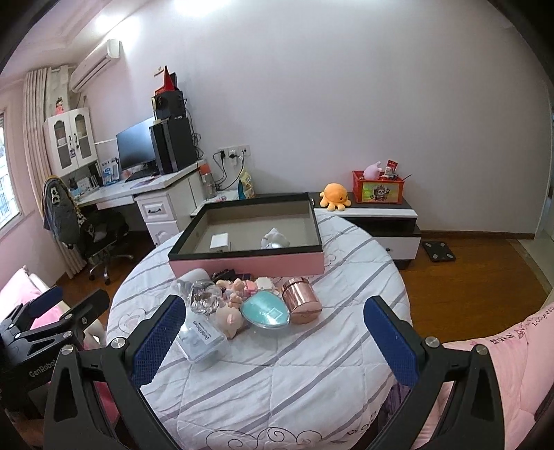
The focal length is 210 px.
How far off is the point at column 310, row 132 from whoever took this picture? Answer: About 1.31 m.
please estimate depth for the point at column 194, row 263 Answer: About 0.36 m.
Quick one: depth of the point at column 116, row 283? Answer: About 1.47 m.
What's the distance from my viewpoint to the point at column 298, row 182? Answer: About 1.52 m.
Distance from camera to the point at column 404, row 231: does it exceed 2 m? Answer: Nope.
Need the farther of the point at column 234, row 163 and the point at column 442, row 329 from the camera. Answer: The point at column 234, row 163.
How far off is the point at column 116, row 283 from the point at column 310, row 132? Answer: About 1.98 m.
